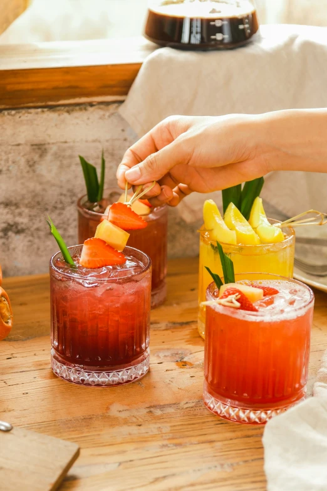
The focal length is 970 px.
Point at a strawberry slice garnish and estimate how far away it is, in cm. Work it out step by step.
Location: (99, 254)
Edges: (81, 252), (125, 258)
Span in pixels = √((125 - 81)² + (258 - 252)²) = 44 px
True span ≈ 3.7 cm
Depth = focal length × true span / span in pixels = 970 × 3.7 / 44 = 81.6 cm
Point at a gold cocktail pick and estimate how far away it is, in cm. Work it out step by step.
Location: (225, 301)
Edges: (201, 303), (238, 301)
Span in pixels = √((238 - 201)² + (303 - 301)²) = 37 px
True span ≈ 2.9 cm
Depth = focal length × true span / span in pixels = 970 × 2.9 / 37 = 76.0 cm
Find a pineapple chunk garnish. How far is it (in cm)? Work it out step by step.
Location: (264, 224)
Edges: (252, 204), (274, 242)
Span in pixels = √((274 - 252)² + (242 - 204)²) = 44 px
True span ≈ 4.0 cm
Depth = focal length × true span / span in pixels = 970 × 4.0 / 44 = 88.2 cm
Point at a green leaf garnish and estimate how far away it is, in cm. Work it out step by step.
Location: (101, 177)
Edges: (100, 200), (103, 150)
Span in pixels = √((103 - 100)² + (200 - 150)²) = 50 px
True span ≈ 5.0 cm
Depth = focal length × true span / span in pixels = 970 × 5.0 / 50 = 97.0 cm
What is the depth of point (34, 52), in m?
1.007
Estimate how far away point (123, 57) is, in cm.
102.2
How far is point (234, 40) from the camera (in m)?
1.014
